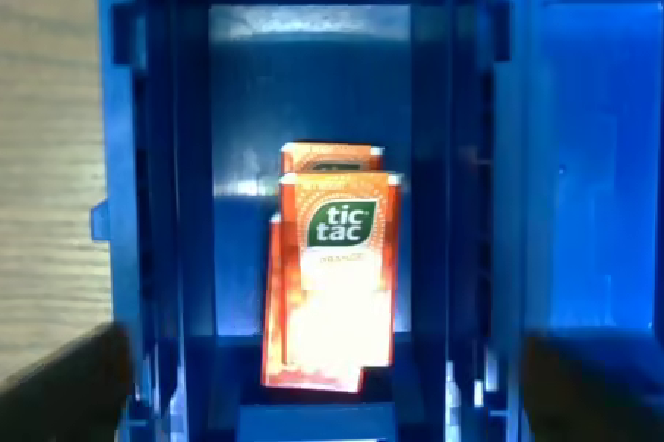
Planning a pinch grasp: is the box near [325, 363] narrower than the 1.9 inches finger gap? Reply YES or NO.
YES

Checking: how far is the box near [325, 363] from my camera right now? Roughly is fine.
approx. 6 inches

